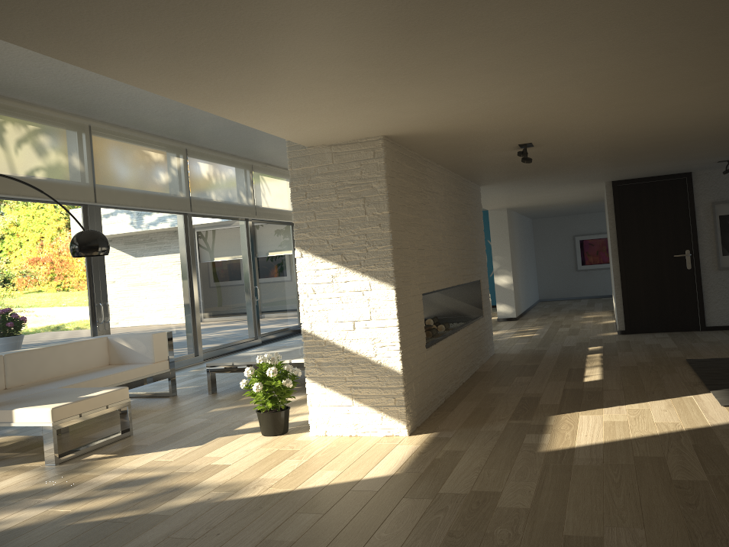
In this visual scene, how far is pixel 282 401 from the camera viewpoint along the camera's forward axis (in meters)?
4.73

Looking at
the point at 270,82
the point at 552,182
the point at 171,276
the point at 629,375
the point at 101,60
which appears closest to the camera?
the point at 101,60

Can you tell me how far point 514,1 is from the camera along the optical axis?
227 centimetres

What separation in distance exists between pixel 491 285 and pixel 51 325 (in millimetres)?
10329

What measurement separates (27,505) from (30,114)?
4536mm

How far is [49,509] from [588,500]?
2.66 meters

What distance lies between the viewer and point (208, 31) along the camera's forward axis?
7.56 ft

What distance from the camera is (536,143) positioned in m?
5.20

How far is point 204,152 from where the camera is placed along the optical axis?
385 inches

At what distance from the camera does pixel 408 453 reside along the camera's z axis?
4.00m

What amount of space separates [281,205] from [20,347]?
610cm

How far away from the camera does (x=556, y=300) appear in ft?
52.3

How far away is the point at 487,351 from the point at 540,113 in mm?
3813

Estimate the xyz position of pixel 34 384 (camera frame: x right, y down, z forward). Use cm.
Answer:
(-275, 93, 565)

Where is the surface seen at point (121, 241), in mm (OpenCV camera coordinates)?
(-2895, -378, 8042)

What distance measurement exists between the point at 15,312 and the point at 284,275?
6273mm

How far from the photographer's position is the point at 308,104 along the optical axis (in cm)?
341

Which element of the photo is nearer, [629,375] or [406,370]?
[406,370]

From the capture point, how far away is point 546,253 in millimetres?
15916

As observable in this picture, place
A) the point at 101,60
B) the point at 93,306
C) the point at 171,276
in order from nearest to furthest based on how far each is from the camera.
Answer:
1. the point at 101,60
2. the point at 93,306
3. the point at 171,276

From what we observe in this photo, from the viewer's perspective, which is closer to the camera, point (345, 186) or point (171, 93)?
point (171, 93)

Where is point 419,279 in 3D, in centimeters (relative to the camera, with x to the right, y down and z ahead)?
(40, 4, 495)

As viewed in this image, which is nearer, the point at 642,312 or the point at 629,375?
the point at 629,375
